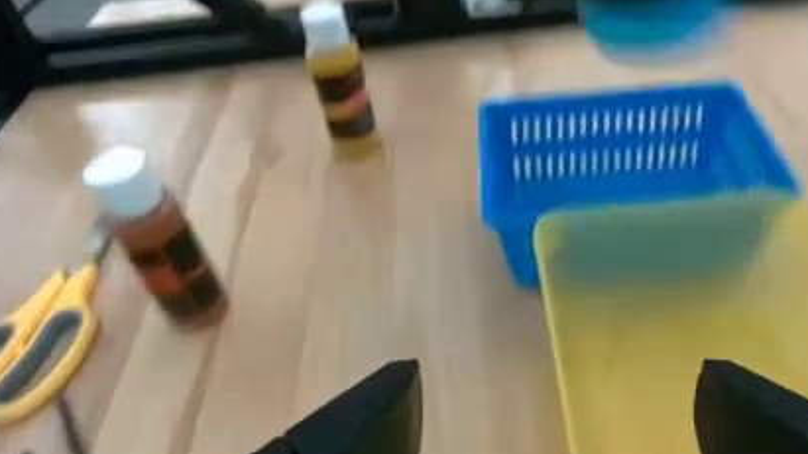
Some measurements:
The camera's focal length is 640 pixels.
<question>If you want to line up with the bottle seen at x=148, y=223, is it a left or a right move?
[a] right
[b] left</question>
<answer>b</answer>
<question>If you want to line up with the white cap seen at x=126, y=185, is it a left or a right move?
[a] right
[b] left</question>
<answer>b</answer>
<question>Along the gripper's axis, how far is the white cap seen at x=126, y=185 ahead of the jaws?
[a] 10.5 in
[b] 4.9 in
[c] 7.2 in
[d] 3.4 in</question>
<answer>c</answer>
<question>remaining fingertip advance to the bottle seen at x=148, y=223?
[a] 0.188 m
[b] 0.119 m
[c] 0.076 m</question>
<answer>a</answer>
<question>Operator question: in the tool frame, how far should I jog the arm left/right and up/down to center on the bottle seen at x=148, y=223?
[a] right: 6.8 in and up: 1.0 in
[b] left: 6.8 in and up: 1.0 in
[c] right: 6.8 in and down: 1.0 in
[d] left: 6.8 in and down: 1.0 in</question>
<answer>d</answer>
